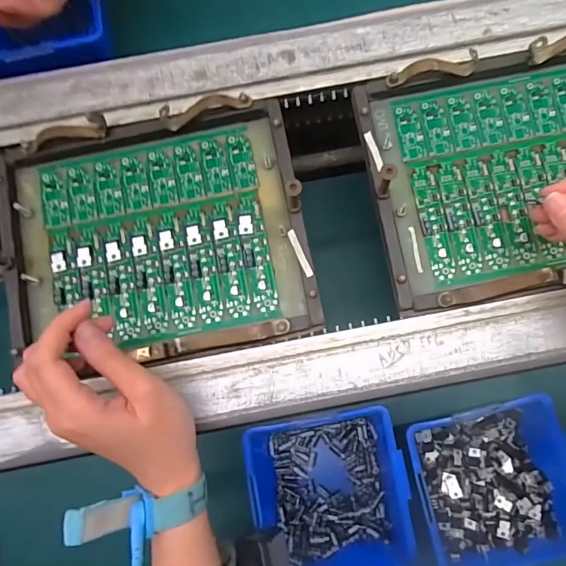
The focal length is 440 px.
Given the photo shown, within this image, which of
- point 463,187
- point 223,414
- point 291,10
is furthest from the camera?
point 291,10

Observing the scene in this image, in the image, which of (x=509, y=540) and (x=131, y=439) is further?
(x=509, y=540)

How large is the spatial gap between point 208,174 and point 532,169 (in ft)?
0.809

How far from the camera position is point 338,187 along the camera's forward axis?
553 mm

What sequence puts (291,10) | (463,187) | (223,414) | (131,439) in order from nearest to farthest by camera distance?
(131,439), (223,414), (463,187), (291,10)

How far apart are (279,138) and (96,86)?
0.147 m

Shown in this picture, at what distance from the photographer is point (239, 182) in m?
0.345

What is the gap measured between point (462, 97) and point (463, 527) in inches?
13.88

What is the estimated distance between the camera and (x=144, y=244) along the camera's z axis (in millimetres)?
340

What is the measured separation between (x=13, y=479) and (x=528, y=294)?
0.495m

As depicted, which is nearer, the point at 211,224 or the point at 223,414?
the point at 223,414

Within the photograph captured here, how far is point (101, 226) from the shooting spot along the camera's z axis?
1.136 feet

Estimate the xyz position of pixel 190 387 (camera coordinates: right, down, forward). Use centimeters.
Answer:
(-6.3, 7.2, 30.4)

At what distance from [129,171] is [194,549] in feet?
0.893

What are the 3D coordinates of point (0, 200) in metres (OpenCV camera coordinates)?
(-0.207, -0.060, 0.346)

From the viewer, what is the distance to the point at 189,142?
355 mm

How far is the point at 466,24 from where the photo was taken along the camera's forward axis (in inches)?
13.50

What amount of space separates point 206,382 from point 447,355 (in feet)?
0.549

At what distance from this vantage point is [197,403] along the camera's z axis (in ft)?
0.996

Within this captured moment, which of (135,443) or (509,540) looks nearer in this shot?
(135,443)

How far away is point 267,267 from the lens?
1.084 ft

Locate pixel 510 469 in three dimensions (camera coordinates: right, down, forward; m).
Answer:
(0.198, 0.162, 0.362)

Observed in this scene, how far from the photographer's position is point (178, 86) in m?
0.352
